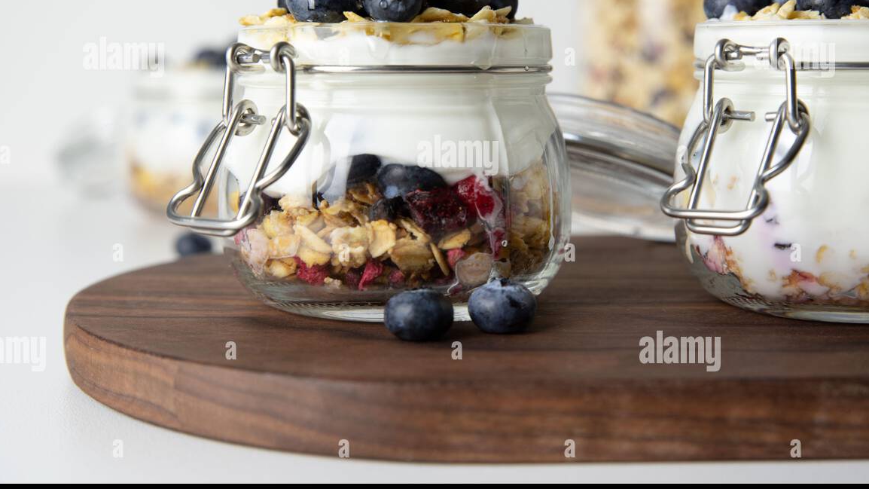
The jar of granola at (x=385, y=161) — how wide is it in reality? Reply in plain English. Somewhere near 9.5 centimetres.
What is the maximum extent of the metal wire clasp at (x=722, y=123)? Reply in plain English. Around 5.1 centimetres, longest side.
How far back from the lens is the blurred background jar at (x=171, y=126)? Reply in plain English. Estimated at 71.4 centimetres.
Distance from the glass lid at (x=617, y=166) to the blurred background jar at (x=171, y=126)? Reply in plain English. Just about 26.4 centimetres.
